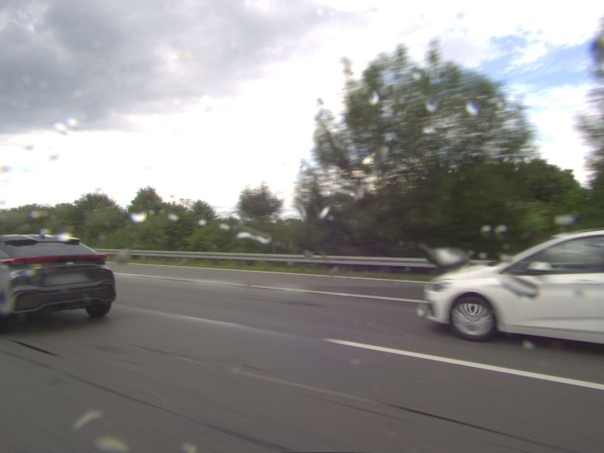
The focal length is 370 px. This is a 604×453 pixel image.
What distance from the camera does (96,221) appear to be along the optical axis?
173 ft

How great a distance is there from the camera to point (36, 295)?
508 centimetres

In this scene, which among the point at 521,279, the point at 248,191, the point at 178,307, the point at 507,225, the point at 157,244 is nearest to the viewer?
the point at 521,279

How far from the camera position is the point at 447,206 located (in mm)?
14836

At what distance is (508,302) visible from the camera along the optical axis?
4.91 m

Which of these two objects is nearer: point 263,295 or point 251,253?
point 263,295

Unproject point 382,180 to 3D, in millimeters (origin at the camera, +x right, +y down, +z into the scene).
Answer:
(3320, -1809, 15033)

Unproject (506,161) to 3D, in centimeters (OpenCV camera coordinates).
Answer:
(937, -287, 1653)

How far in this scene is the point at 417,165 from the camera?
1568 cm

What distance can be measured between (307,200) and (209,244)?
8.69 m

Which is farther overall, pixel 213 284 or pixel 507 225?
pixel 507 225

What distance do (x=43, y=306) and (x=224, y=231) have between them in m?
18.8

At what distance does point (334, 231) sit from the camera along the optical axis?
1984 cm

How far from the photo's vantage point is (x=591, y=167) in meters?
12.0

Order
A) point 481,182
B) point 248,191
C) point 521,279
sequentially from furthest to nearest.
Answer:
point 248,191
point 481,182
point 521,279

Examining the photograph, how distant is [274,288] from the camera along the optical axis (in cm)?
1077

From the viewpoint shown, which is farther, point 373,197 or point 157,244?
point 157,244

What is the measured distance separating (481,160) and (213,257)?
553 inches

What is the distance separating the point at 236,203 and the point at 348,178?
8.67 m

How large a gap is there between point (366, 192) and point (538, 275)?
14990mm

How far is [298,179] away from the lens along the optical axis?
18.7m

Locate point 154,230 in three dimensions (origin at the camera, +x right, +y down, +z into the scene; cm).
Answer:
(-1171, 28, 3033)

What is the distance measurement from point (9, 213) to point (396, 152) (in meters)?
75.8
